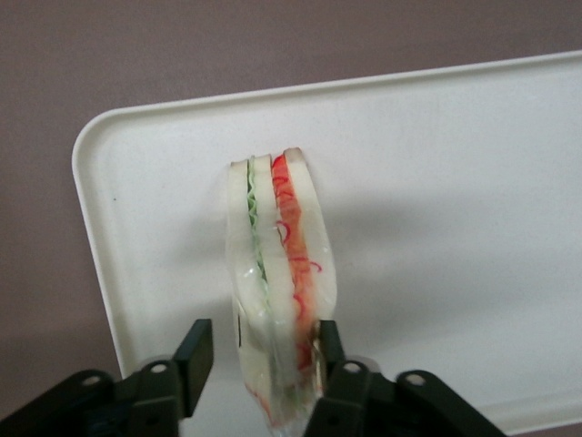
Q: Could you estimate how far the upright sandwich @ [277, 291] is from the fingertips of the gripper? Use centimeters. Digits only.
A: 3
